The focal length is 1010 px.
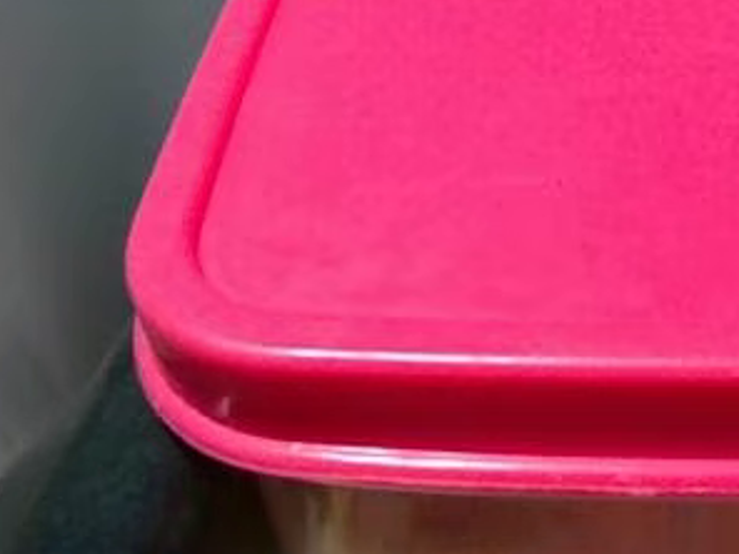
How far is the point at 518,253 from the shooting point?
0.200 ft

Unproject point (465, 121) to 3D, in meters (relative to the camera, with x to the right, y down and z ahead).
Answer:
(0.007, -0.011, 0.070)

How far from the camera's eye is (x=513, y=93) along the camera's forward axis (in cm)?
7.2

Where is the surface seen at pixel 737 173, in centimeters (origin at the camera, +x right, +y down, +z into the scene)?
(2.4, -0.7, 6.4)

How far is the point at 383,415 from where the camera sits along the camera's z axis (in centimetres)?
5.8

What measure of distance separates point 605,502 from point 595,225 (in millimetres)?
18

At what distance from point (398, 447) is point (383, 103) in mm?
26

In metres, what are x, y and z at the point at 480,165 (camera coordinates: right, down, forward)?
(0.007, -0.007, 0.067)

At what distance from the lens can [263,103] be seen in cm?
7.3

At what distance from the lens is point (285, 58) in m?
0.08

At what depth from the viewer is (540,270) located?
0.196ft

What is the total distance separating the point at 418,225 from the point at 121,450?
23mm

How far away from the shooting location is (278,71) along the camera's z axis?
0.08 m

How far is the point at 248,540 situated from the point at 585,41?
0.145 feet

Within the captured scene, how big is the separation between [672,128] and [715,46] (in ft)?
0.03

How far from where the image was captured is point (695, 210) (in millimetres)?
62

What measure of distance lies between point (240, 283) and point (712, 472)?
0.097ft

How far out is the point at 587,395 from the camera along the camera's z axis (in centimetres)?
5.5
